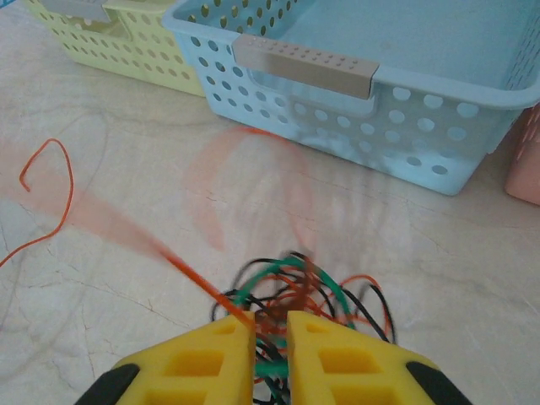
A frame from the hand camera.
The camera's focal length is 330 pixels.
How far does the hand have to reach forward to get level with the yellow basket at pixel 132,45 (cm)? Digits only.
23.6

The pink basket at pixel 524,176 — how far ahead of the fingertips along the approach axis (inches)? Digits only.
3.8

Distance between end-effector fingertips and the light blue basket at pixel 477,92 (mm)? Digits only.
122

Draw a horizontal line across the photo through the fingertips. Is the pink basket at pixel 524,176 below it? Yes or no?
no

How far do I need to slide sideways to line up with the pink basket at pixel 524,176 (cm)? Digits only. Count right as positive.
+13.6

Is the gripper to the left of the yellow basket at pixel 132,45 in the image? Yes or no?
no

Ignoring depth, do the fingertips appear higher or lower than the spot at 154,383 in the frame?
higher

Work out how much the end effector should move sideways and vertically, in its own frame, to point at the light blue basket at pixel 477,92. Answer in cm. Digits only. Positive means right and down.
(+8.3, -5.4)

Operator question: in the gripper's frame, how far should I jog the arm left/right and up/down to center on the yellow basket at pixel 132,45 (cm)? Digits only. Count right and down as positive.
(-11.4, -6.9)

